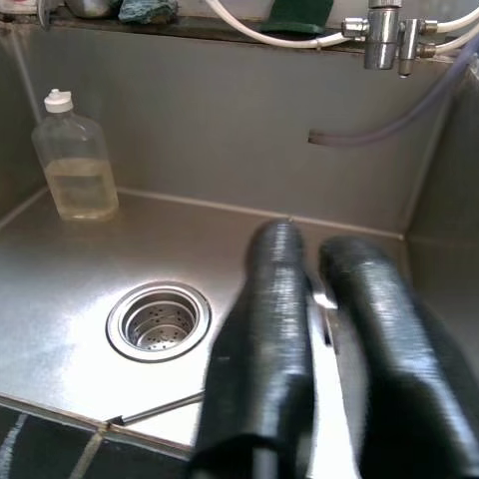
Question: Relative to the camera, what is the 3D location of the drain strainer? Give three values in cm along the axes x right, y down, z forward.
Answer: [-10.2, 9.3, 43.3]

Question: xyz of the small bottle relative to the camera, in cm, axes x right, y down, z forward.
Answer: [-22.2, -11.3, 47.7]

